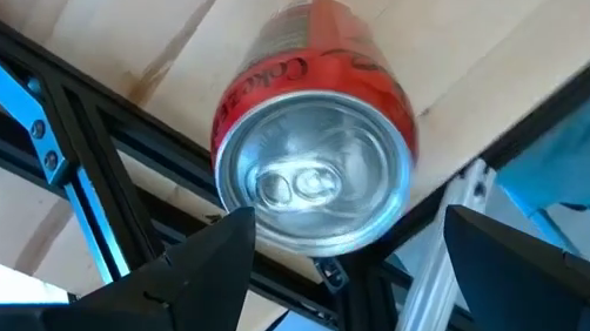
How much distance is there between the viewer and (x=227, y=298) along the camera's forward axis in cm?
8.4

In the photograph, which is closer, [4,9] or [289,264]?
[4,9]

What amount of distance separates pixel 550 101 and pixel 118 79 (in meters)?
0.254

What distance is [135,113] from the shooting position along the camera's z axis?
22.5 cm

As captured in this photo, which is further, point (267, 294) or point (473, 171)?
point (267, 294)

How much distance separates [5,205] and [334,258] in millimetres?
228

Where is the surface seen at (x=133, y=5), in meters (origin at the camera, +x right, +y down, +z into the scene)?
(-0.082, -0.082, 0.197)

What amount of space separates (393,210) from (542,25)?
0.164 meters

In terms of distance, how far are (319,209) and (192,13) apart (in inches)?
5.54

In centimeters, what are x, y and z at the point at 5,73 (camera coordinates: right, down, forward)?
(-13.7, -4.4, 18.6)

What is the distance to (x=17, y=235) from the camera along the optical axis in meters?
0.288

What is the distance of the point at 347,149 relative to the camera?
0.336ft

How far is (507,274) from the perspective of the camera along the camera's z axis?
0.075 metres

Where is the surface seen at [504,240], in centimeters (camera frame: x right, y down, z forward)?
(4.5, 1.6, 7.8)

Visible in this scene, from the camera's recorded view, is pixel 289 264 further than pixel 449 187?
Yes

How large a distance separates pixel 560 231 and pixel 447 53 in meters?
0.563

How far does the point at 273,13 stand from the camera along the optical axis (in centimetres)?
19.7

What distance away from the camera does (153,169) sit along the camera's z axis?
0.758 ft

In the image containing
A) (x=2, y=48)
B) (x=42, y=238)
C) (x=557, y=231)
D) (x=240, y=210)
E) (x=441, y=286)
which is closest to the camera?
(x=240, y=210)

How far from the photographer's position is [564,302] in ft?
0.197

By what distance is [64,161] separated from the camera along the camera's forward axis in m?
0.174

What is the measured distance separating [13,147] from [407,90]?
0.747 feet

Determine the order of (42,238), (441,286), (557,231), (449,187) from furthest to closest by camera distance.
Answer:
(557,231), (42,238), (449,187), (441,286)
